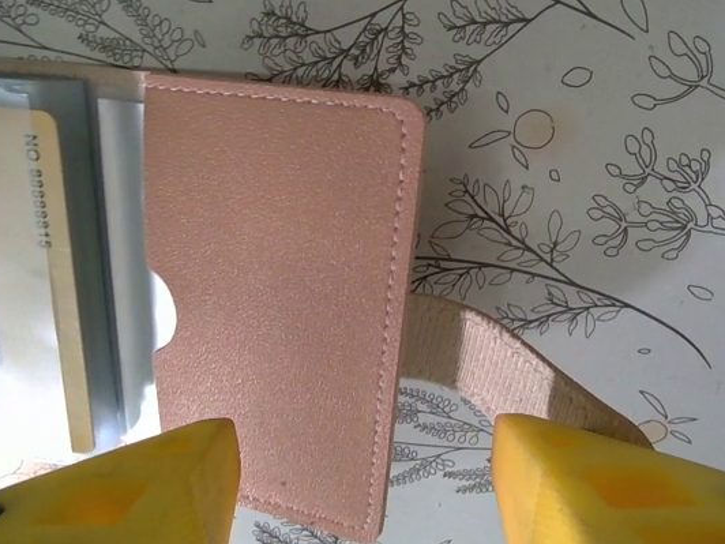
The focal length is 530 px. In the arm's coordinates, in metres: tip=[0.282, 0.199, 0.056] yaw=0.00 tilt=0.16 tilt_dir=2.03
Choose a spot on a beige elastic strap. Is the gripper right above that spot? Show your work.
Beige elastic strap: at (459, 349)
Going straight down, the gripper lands at: (372, 373)
Gap right in the picture ≈ 0.019 m
Gap up in the picture ≈ 0.003 m
Picture right, in the arm's axes = (cos(yaw), sin(yaw)) = (cos(0.00), sin(0.00)) = (1.000, 0.000)
Picture up, in the arm's axes = (-sin(yaw), cos(yaw)) = (0.000, 1.000)
Move = gap right · picture right + gap up · picture up = 0.019 · (1.000, 0.000) + 0.003 · (0.000, 1.000) = (0.019, 0.003) m
Target = tip + move = (0.282, 0.199) + (0.019, 0.003) = (0.301, 0.202) m
Distance to move = √(0.019² + 0.003²) = 0.019 m
Lined up (within 0.02 m)? 0.019 < 0.02, so yes
